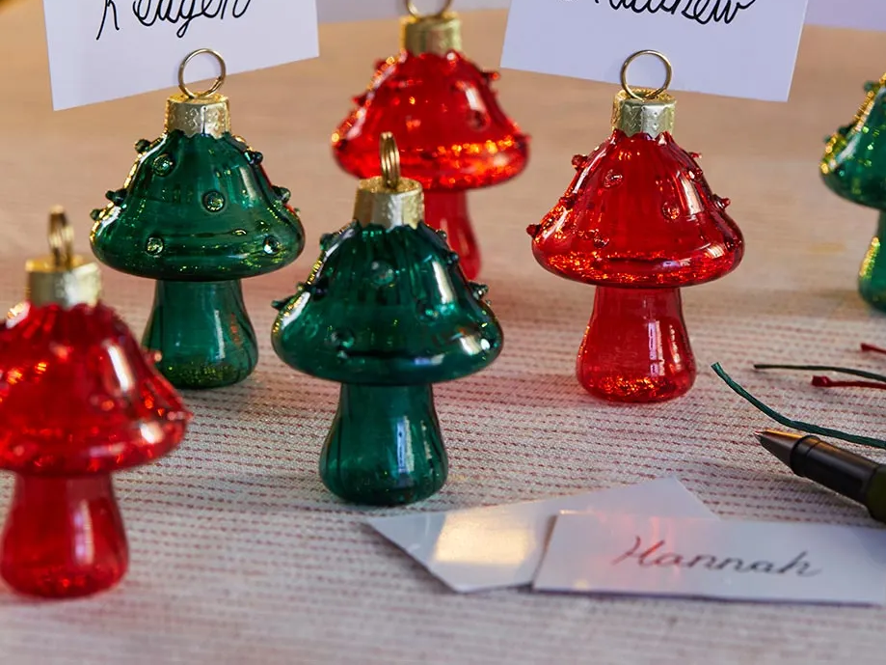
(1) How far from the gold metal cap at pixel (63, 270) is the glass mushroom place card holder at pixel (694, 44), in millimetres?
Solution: 142 millimetres
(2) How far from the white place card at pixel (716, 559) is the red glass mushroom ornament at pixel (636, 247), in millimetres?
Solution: 68 millimetres
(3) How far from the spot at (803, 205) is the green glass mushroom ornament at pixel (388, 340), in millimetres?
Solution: 210 millimetres
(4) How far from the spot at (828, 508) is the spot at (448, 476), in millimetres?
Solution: 68 millimetres
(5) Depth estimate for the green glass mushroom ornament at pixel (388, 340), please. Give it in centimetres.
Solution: 39.3 centimetres
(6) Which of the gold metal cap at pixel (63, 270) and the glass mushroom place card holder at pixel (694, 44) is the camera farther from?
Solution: the glass mushroom place card holder
